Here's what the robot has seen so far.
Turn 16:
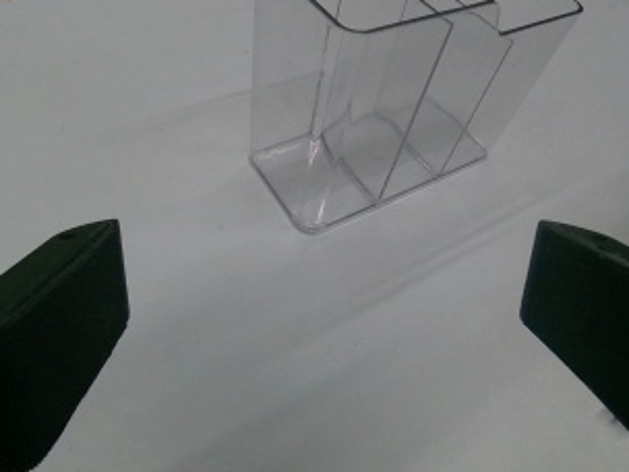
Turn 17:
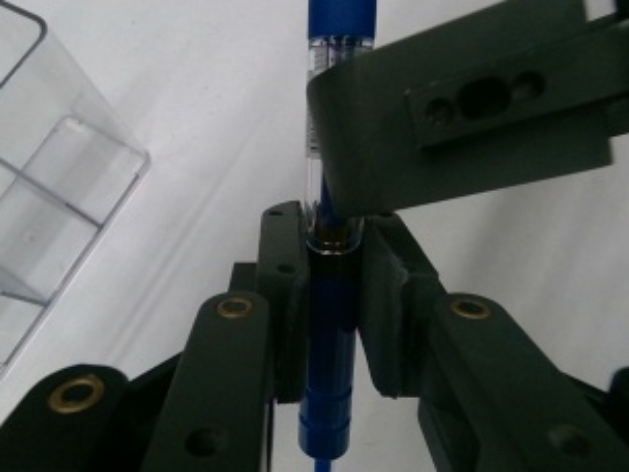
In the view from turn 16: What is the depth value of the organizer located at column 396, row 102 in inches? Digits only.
6.4
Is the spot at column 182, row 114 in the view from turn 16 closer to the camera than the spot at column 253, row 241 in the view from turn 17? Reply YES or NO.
NO
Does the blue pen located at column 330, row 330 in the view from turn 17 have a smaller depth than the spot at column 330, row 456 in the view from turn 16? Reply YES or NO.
YES
